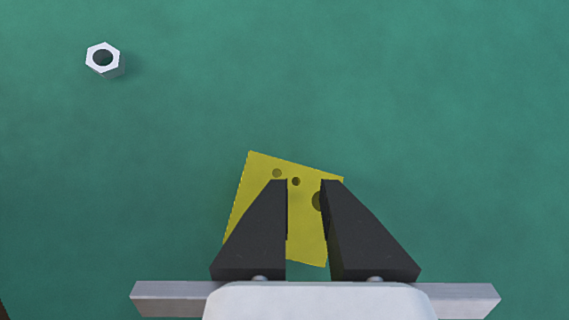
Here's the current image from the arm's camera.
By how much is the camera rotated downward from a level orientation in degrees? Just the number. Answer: 76
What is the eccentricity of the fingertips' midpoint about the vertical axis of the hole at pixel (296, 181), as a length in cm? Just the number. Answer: 1.4
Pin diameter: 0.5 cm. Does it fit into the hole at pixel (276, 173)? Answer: Yes.
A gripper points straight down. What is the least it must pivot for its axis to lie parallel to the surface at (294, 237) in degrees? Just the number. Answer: 90
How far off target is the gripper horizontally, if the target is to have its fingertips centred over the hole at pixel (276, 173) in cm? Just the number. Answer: 1.5
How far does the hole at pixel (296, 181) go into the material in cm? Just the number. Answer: 0.7
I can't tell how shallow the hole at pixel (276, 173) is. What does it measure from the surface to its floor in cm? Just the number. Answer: 0.4
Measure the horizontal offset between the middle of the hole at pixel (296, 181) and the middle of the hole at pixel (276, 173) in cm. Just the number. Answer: 1.6
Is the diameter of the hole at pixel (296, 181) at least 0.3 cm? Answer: Yes.
